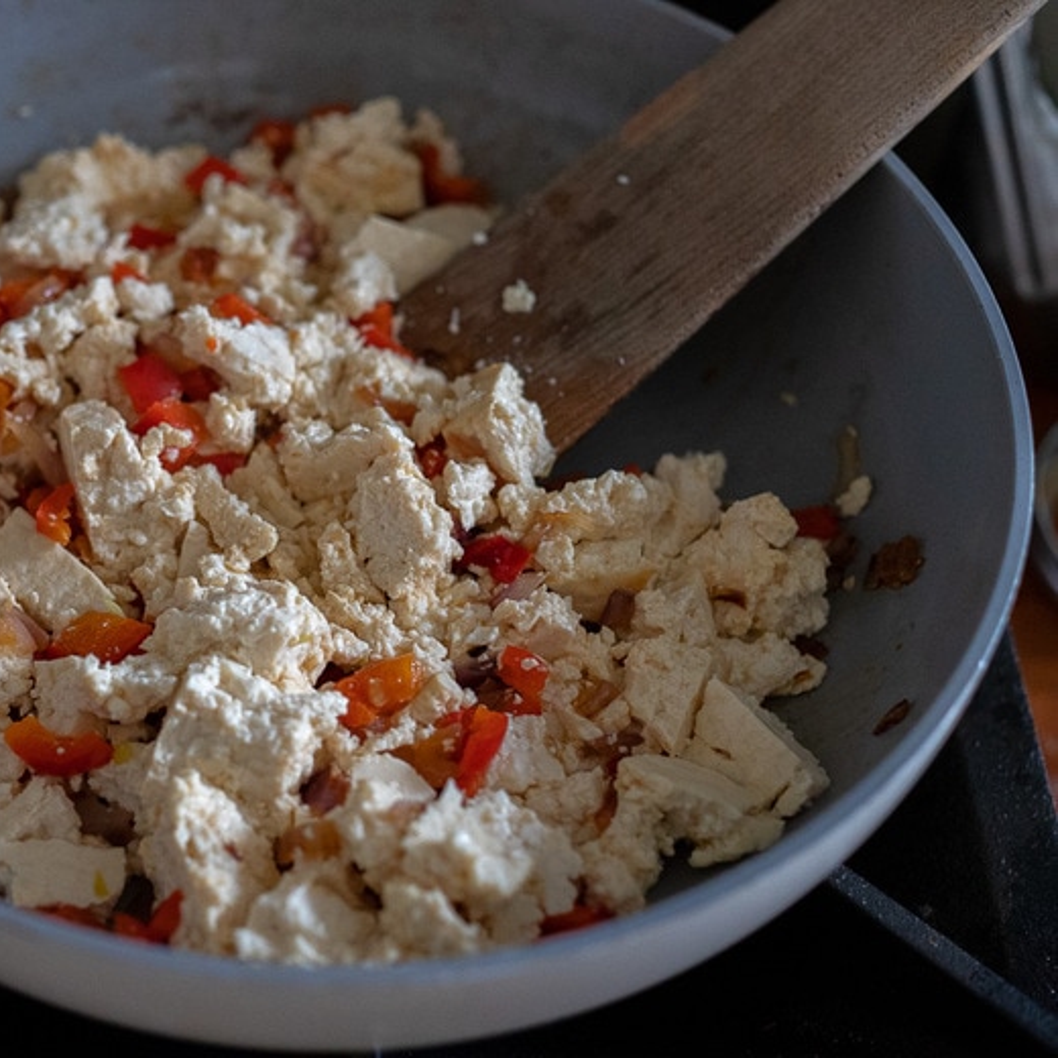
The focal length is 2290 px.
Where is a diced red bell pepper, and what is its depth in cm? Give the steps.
Location: (98, 637)
Edge pixels: (39, 652), (153, 629)
Size in pixels = √((153 - 39)² + (652 - 629)²) = 116 px
Actual size ≈ 2.1 cm
Depth = focal length × actual size / size in pixels = 2290 × 2.1 / 116 = 41.5 cm
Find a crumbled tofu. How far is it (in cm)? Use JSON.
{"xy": [241, 564], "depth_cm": 42.5}
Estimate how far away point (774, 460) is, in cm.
46.3
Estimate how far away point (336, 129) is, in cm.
49.4
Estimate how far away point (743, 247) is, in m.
0.449
